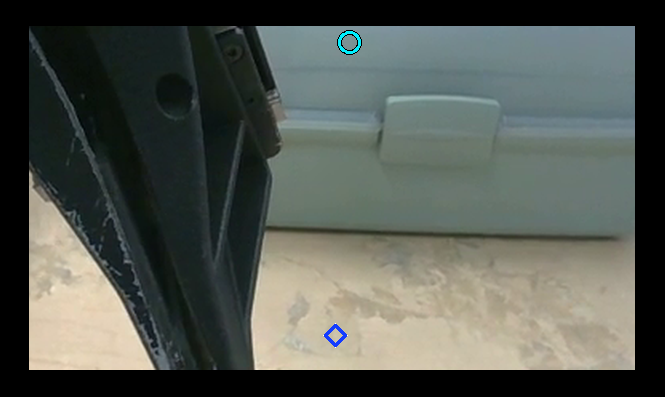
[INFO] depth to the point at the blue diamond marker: 20.1 inches
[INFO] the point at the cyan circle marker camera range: 21.8 inches
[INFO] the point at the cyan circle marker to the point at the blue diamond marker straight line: 8.9 inches
